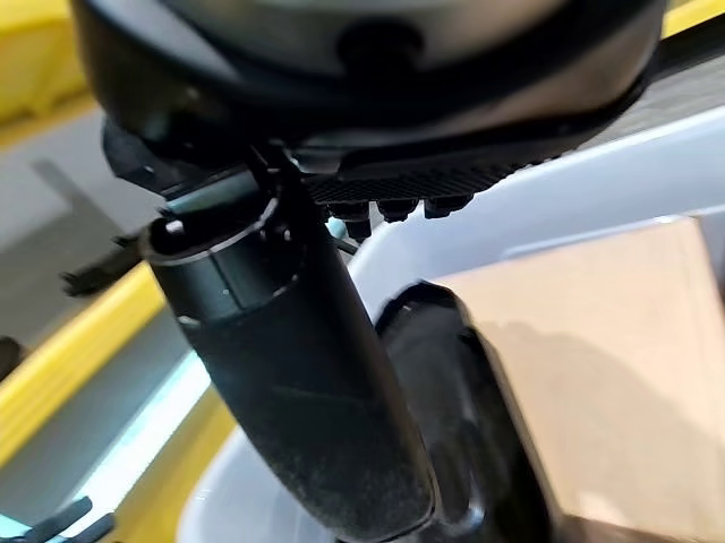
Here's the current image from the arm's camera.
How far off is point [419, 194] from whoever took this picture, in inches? ~3.1 inches
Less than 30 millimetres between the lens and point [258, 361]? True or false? false
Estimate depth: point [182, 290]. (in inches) ~2.4 inches
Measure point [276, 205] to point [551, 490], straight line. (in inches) ~9.7 inches
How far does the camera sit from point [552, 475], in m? ~0.216 metres
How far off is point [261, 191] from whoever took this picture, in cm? ~6.0 centimetres
